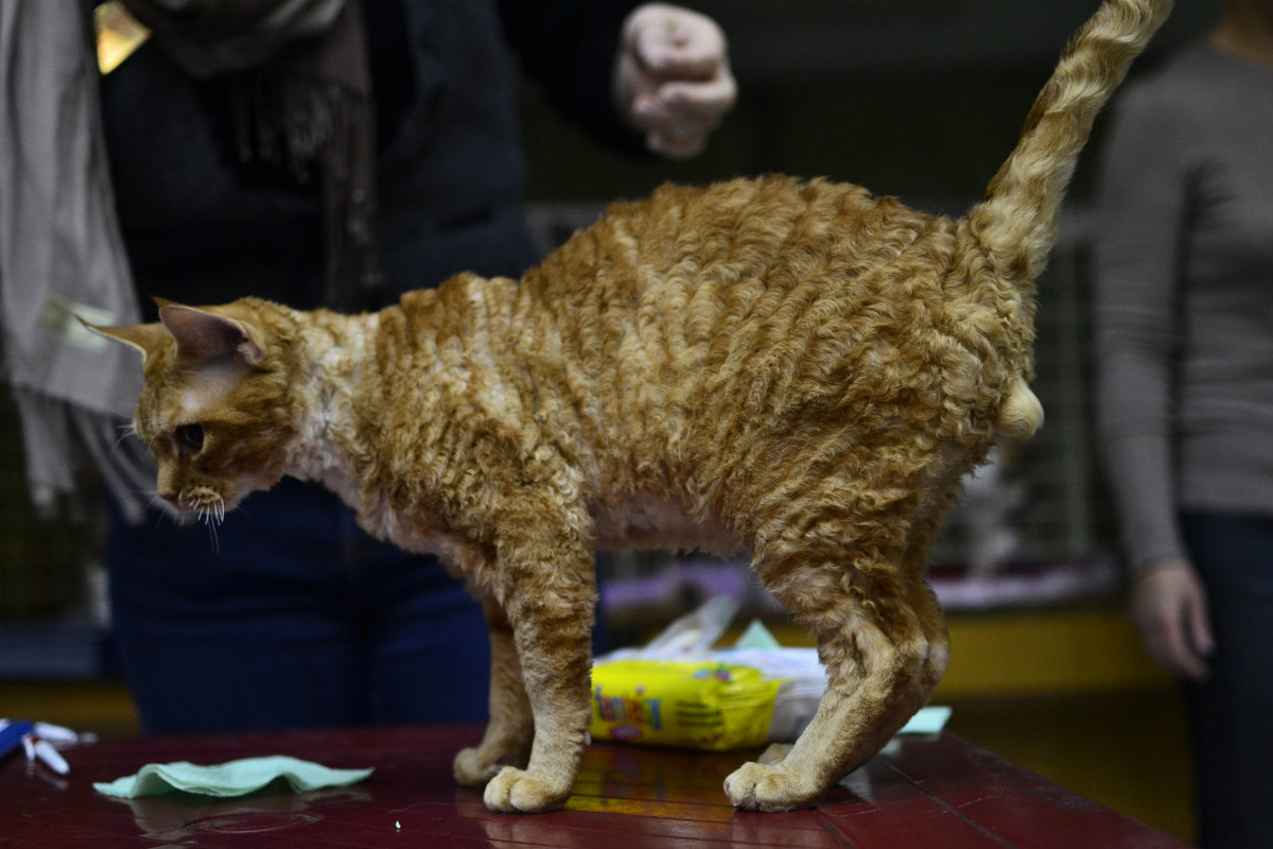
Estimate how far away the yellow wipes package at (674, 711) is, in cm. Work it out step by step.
Opposite edges: (592, 693), (774, 711)
Actual size across the view ≈ 16.6 cm
Size in the image = √((774 − 592)² + (711 − 693)²) = 183 px
Focal length ≈ 1110 px
Depth = focal length × actual size / size in the image = 1110 × 16.6 / 183 = 100.7 cm
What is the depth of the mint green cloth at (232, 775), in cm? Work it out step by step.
Opposite edges: (93, 786), (372, 768)
Actual size across the view ≈ 23.2 cm
Size in the image = √((372 − 93)² + (786 − 768)²) = 280 px
Depth = focal length × actual size / size in the image = 1110 × 23.2 / 280 = 92.0 cm
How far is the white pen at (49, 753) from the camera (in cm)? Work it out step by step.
Opposite edges: (22, 741), (69, 766)
Actual size across the view ≈ 5.2 cm
Size in the image = √((69 − 22)² + (766 − 741)²) = 53 px
Depth = focal length × actual size / size in the image = 1110 × 5.2 / 53 = 108.9 cm
